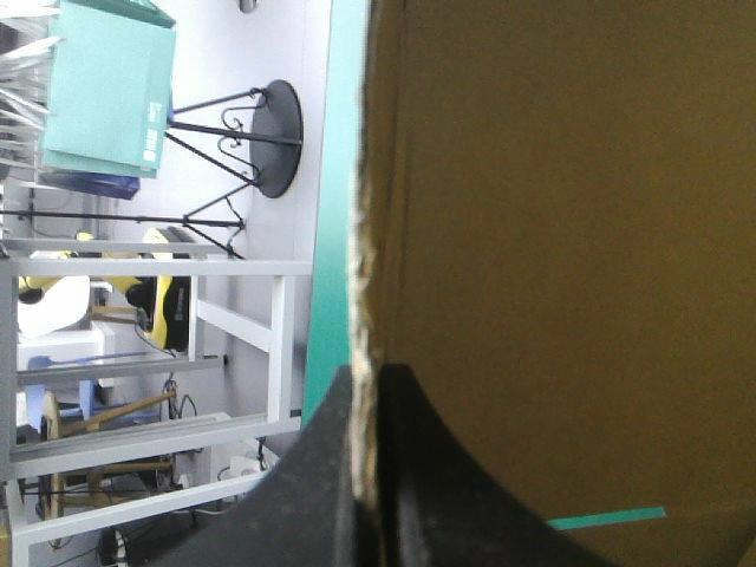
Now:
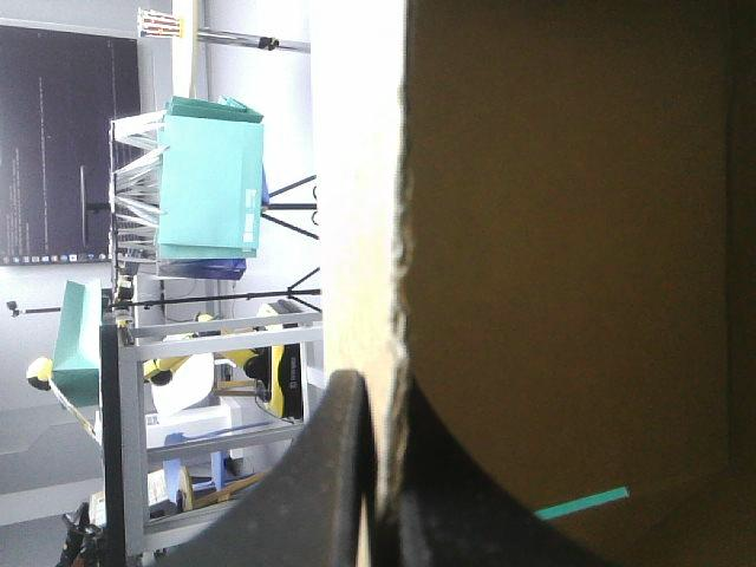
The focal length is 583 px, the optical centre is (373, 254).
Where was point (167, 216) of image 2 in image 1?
[55, 119]
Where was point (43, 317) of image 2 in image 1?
out of view
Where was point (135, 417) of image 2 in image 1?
[6, 340]
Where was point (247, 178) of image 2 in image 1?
[153, 90]
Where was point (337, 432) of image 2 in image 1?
on the gripper
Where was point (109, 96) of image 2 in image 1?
out of view
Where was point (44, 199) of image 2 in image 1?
out of view
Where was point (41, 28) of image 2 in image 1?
out of view
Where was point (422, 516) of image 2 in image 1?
on the gripper
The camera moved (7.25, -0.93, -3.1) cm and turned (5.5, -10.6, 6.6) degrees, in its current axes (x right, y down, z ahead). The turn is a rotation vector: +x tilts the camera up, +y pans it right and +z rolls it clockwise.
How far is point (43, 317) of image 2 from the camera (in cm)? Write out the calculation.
Same point in image 1: out of view, so can't triangulate
Depth ~ 504.3 cm
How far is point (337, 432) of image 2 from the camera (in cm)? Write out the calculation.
Same point in image 1: it moves with the camera, so can't triangulate
Depth ~ 8.8 cm
